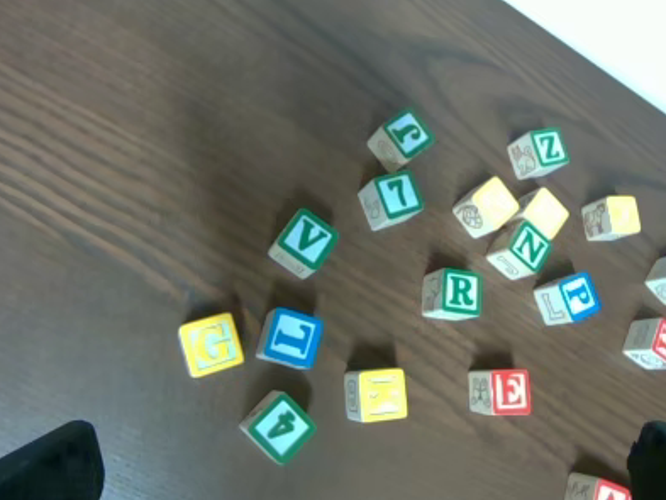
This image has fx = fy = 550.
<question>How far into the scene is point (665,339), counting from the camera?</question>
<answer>40.9 cm or so.</answer>
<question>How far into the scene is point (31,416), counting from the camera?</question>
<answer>30.6 cm or so.</answer>
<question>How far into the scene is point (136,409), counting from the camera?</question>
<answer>32.2 cm or so.</answer>
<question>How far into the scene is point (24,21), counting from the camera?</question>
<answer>35.2 cm or so.</answer>
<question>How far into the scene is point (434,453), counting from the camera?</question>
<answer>36.8 cm or so.</answer>
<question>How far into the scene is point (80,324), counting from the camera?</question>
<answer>32.3 cm or so.</answer>
